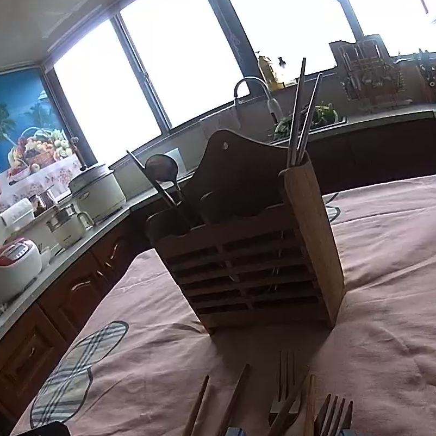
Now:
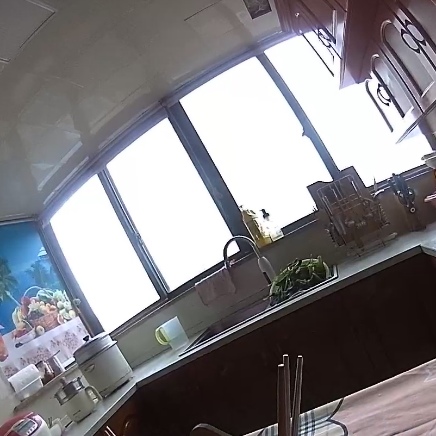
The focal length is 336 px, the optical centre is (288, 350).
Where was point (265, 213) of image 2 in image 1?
[282, 61]
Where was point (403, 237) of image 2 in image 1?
[418, 105]
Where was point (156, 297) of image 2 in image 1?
[158, 132]
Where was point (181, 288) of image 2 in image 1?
[184, 124]
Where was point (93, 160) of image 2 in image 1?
[107, 6]
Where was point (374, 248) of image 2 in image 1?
[387, 108]
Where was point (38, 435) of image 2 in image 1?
[27, 258]
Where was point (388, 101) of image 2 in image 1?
out of view
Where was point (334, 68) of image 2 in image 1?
out of view
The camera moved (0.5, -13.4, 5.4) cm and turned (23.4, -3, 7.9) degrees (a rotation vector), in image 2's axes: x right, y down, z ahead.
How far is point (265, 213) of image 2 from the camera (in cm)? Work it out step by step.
In image 1: (282, 61)
Lens distortion: too large to triangulate
Depth by eye ≈ 175.8 cm
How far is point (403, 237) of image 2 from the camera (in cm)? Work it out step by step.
In image 1: (418, 105)
Lens distortion: too large to triangulate
Depth by eye ≈ 143.7 cm
